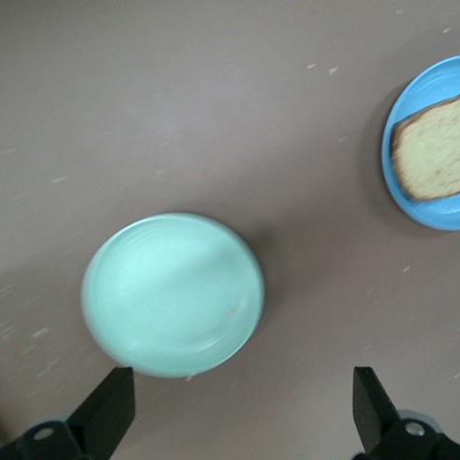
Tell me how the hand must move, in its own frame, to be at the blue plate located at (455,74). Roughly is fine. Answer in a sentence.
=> The TCP reaches the blue plate located at (455,74) after a tool-frame translation of 22 cm to the right, 22 cm up and 28 cm forward.
